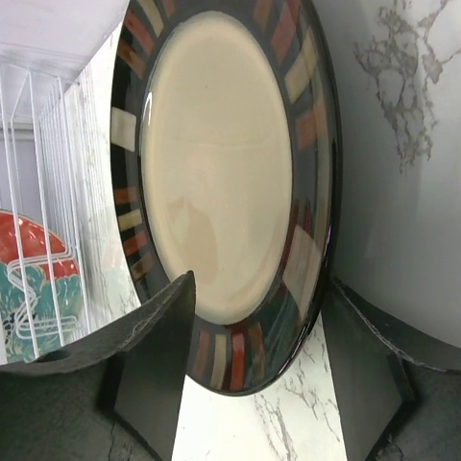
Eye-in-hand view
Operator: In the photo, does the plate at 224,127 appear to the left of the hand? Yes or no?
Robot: yes
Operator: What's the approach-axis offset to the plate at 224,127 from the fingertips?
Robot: 7.7 cm
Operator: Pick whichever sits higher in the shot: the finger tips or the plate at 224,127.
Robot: the plate at 224,127
